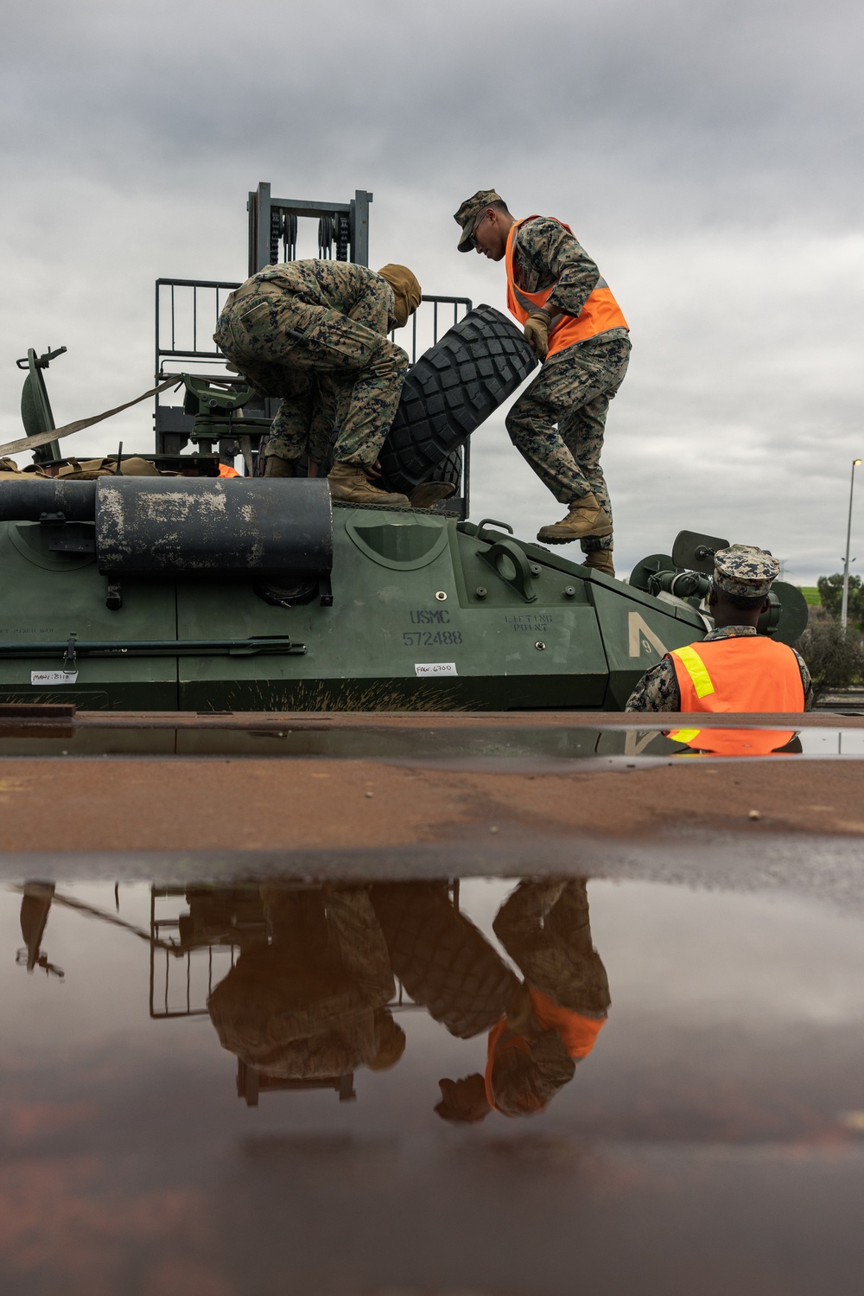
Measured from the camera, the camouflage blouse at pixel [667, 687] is 4931 millimetres away.
